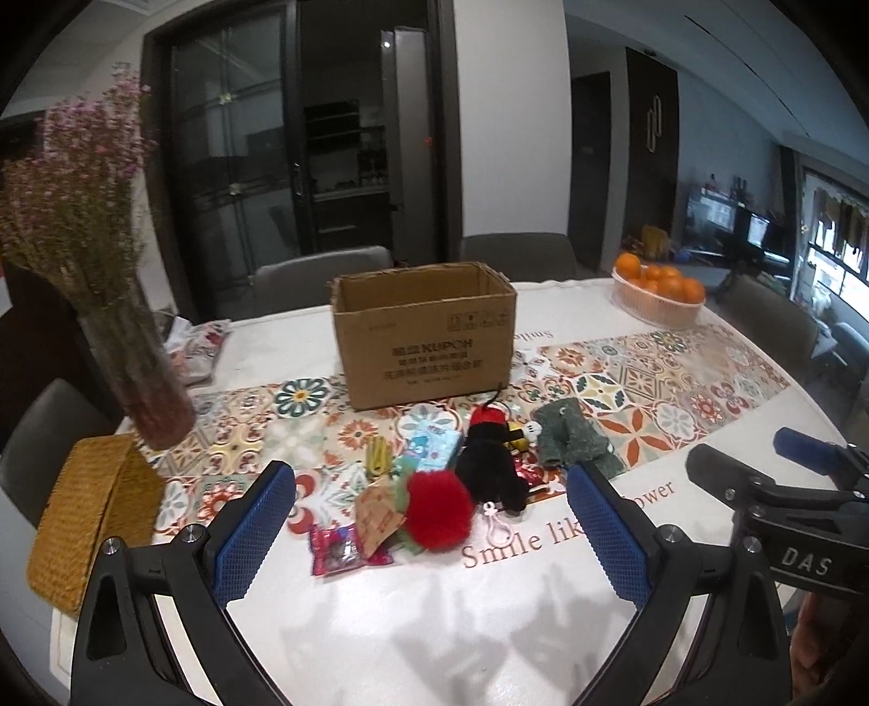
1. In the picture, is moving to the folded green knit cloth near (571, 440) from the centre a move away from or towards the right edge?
Towards.
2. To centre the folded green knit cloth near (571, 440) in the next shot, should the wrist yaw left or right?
Right.
